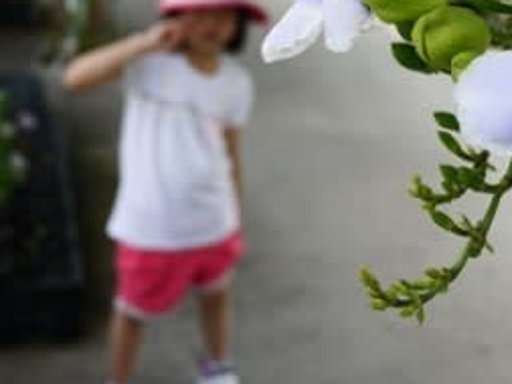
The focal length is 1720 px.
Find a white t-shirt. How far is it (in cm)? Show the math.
Location: (179, 152)
Endpoints: (164, 247), (187, 59)
Size in the image = √((187 - 164)² + (247 - 59)²) = 189 px
True size ≈ 37.0 cm
Distance from the camera = focal length × true size / size in the image = 1720 × 37.0 / 189 = 336.7 cm
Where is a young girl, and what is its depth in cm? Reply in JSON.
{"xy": [177, 178], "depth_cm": 332.2}
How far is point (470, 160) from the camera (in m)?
1.52
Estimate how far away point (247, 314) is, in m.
3.66
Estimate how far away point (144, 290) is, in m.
3.30
